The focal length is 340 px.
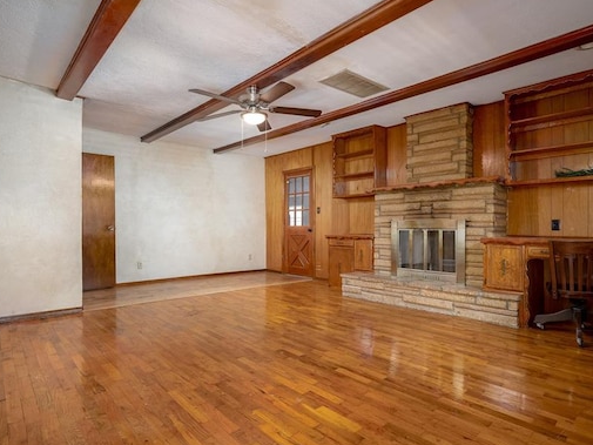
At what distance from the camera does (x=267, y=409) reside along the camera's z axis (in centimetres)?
204

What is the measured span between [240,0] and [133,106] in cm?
298

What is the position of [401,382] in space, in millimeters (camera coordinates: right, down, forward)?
(734, 1117, 2311)

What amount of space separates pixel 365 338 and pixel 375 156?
3325 millimetres

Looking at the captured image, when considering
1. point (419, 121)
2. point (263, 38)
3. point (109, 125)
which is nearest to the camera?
point (263, 38)

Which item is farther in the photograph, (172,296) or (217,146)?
(217,146)

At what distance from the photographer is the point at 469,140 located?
4442 mm

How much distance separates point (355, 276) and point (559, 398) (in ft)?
10.6

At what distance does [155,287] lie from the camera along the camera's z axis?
6.36 meters

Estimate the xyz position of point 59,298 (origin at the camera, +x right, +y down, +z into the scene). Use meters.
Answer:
(-2.93, 0.95, 4.44)

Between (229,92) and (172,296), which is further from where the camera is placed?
(172,296)

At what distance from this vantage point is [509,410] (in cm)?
191

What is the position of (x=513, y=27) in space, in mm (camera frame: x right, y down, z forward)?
(1789, -1600, 2730)

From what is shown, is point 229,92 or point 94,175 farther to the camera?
point 94,175

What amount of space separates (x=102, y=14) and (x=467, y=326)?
434 centimetres

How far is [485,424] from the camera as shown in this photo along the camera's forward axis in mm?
1782

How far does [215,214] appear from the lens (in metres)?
7.69

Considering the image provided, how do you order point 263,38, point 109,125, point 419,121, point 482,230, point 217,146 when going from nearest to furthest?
point 263,38 < point 482,230 < point 419,121 < point 109,125 < point 217,146

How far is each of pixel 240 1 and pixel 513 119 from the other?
3.53m

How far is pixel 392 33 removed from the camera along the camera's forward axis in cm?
291

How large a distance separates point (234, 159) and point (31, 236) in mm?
4413

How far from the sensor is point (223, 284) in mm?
6455

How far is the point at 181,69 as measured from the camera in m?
3.72
